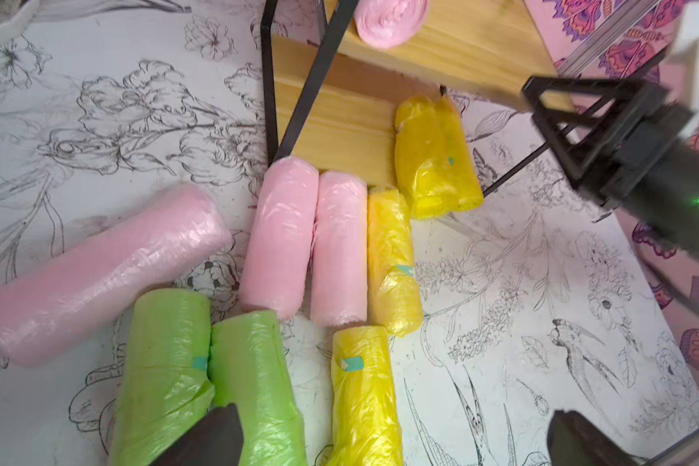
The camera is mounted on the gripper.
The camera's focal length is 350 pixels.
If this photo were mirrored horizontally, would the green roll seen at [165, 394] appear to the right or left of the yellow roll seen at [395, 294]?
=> Right
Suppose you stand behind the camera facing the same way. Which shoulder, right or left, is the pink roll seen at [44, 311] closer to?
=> Left
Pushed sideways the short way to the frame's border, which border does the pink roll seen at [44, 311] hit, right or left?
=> Left
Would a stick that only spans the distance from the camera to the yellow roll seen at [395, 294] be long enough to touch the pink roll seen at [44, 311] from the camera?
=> Yes
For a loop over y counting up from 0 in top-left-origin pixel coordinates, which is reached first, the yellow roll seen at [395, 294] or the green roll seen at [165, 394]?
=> The yellow roll
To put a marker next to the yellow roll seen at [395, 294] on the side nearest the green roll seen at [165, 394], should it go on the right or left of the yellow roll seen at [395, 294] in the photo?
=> Left
